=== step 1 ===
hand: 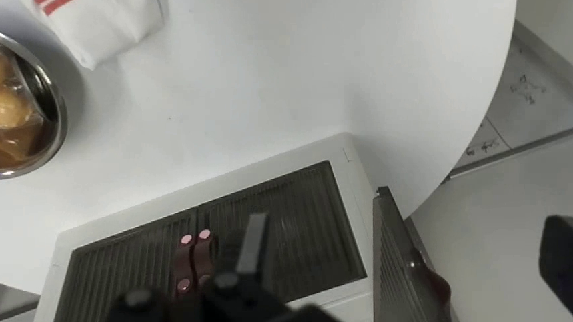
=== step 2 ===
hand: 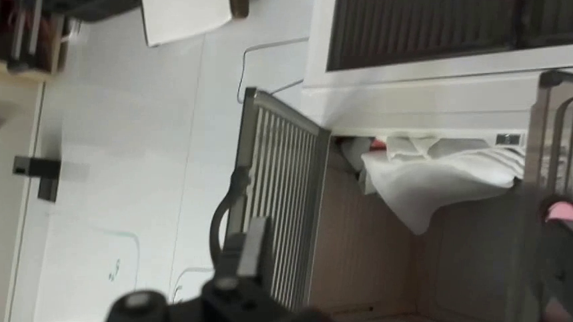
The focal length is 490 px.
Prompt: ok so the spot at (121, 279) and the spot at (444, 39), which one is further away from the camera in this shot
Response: spot at (121, 279)

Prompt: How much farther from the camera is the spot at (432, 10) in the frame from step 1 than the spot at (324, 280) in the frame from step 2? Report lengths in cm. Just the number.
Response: 8.9

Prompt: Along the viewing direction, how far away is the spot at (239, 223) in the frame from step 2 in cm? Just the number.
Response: 36.1

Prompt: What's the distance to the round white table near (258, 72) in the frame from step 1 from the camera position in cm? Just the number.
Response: 69.5

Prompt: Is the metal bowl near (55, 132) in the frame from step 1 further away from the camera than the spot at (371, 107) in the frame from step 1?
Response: no

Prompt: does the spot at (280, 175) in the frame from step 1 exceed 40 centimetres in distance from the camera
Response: yes

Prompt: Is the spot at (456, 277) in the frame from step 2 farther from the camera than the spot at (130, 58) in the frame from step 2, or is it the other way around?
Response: spot at (130, 58) in the frame from step 2

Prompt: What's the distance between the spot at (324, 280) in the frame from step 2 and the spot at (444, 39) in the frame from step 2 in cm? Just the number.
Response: 31.2

